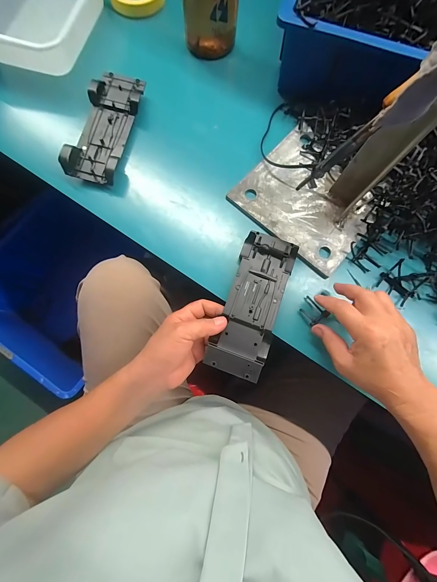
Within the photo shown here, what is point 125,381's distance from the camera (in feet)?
0.985

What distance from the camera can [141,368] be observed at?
0.300 metres

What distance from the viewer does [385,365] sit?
10.43 inches

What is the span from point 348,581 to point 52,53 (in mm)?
685

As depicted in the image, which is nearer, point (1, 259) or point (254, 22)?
point (254, 22)

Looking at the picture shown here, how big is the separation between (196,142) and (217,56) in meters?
0.173

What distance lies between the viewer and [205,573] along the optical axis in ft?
0.556

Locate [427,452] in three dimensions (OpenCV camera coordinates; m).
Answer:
(0.202, 0.156, 0.252)

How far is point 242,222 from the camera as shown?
0.392 metres

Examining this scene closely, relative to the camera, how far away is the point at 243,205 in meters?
0.395

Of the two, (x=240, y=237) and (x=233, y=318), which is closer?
(x=233, y=318)

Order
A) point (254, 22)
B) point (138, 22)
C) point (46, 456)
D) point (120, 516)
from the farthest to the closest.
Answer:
point (138, 22)
point (254, 22)
point (46, 456)
point (120, 516)

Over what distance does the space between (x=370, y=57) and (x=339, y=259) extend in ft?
0.898

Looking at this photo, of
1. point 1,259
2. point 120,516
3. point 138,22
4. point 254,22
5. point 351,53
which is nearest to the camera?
point 120,516

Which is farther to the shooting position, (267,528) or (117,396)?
(117,396)

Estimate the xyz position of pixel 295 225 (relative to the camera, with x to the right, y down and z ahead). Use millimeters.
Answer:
(115, -98, 391)

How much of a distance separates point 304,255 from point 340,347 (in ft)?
0.462

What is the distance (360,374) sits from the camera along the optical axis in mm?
279

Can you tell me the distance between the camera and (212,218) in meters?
0.397

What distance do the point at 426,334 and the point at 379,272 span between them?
10.8cm

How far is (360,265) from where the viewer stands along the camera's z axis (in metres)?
0.385

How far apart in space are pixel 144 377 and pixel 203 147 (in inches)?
15.32

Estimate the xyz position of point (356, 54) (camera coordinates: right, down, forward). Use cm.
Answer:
(18.8, -32.3, 35.6)
